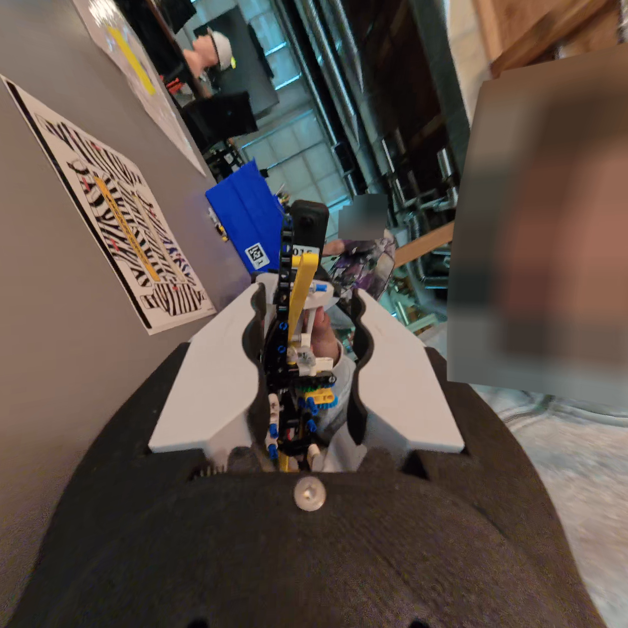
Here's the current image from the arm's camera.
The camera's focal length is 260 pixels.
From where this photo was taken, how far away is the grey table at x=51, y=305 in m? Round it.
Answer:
Roughly 0.10 meters.
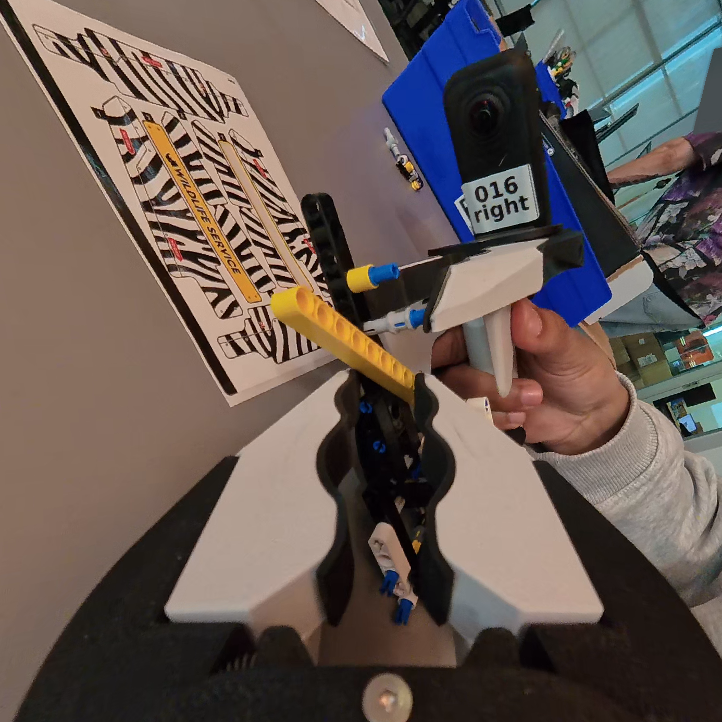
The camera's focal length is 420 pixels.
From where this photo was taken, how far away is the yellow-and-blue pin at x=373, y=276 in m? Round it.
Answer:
Roughly 0.14 meters.
